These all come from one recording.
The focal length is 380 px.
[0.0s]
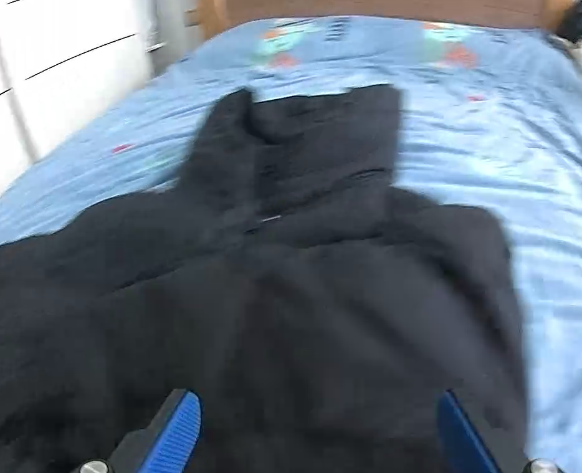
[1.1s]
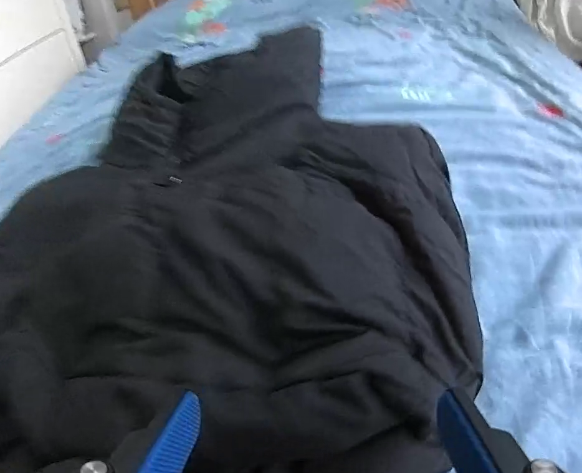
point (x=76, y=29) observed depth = 1359 millimeters
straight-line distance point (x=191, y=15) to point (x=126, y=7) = 673 millimeters
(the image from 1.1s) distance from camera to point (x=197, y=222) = 194 millimeters
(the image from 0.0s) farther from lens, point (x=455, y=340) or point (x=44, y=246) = point (x=44, y=246)
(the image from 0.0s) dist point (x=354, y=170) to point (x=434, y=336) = 241 millimeters
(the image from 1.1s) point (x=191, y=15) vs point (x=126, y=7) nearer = point (x=191, y=15)
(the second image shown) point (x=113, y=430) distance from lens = 146 millimeters
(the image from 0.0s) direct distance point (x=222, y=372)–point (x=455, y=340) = 125 millimeters
